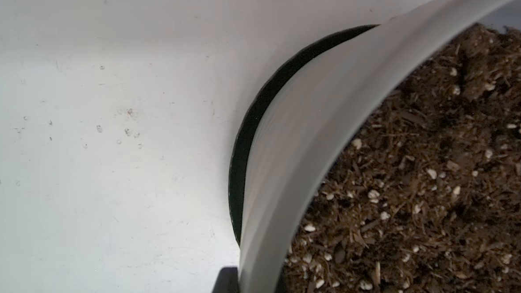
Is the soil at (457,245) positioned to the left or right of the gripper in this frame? right
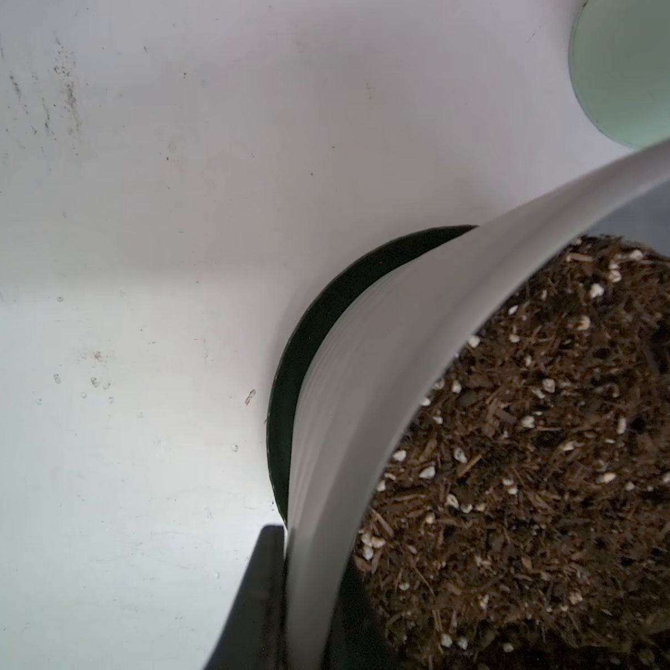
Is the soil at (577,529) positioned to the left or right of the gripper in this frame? right
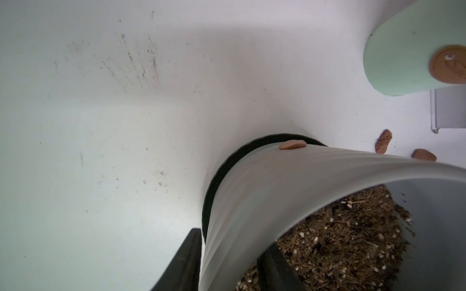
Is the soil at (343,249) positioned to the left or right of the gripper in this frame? right
